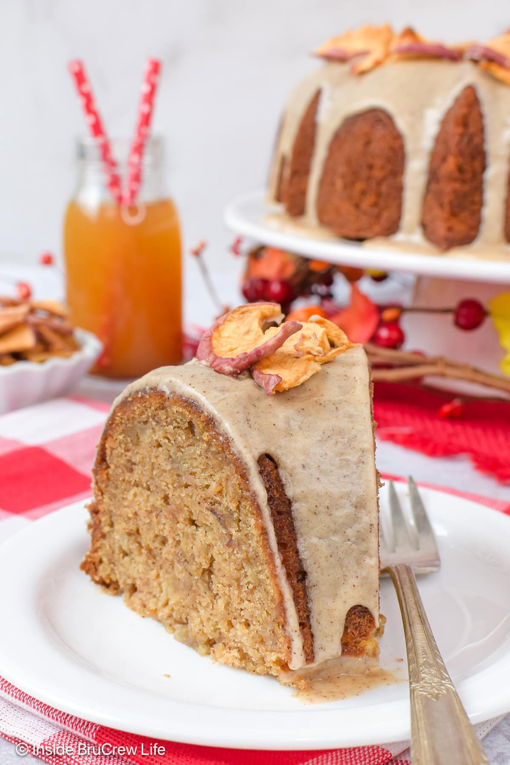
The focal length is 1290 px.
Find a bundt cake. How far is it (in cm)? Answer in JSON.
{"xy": [247, 497], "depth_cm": 42.8}
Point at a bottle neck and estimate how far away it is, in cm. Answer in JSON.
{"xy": [99, 174], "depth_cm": 70.0}
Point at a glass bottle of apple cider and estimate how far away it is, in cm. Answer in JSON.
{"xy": [125, 265], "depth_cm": 70.8}
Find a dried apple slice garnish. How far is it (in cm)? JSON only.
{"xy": [244, 337], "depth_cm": 45.7}
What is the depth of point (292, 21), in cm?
94.6
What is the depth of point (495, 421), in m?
0.64
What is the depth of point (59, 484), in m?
0.57
